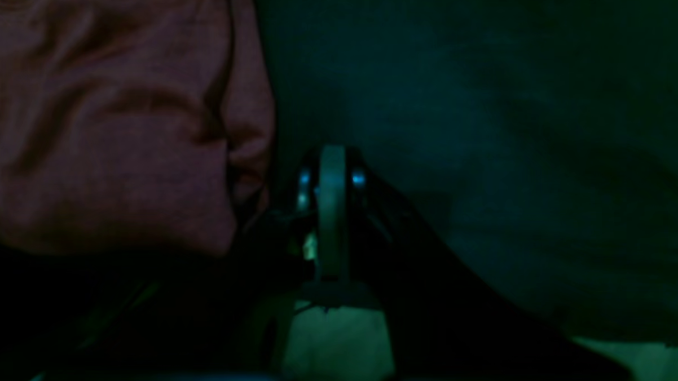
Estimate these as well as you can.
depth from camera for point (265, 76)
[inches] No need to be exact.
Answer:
6
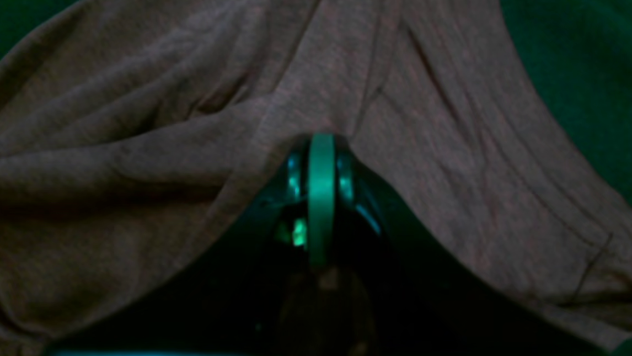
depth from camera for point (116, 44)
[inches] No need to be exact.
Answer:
5
